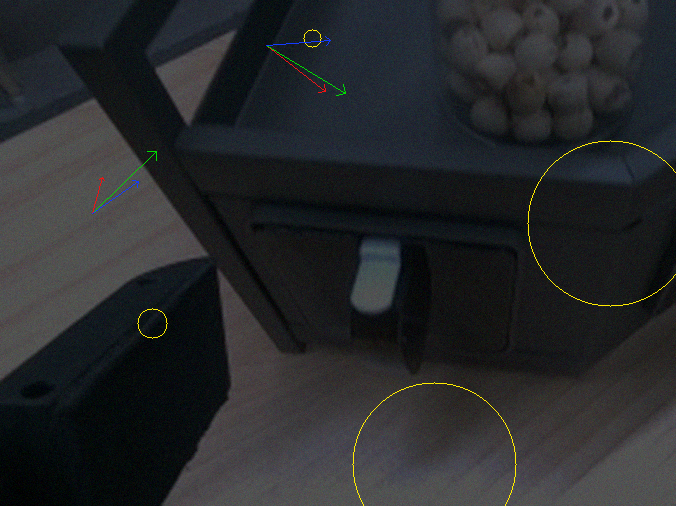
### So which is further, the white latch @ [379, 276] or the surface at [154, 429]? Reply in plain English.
The farther one is the white latch @ [379, 276].

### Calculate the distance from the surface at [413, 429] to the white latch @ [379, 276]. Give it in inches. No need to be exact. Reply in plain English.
Roughly 4 inches.

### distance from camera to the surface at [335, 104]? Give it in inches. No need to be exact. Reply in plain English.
Its depth is about 8 inches.

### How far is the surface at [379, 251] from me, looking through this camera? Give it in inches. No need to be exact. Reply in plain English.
7 inches, roughly.

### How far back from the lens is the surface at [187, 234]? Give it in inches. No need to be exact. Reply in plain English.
About 13 inches from the camera.

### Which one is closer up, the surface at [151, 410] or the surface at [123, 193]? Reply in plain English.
The surface at [151, 410] is closer.

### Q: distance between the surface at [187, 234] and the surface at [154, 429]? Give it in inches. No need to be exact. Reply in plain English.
Somewhere around 10 inches.

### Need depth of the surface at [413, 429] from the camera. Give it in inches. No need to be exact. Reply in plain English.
Approximately 10 inches.

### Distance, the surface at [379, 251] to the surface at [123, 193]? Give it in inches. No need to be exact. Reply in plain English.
~9 inches

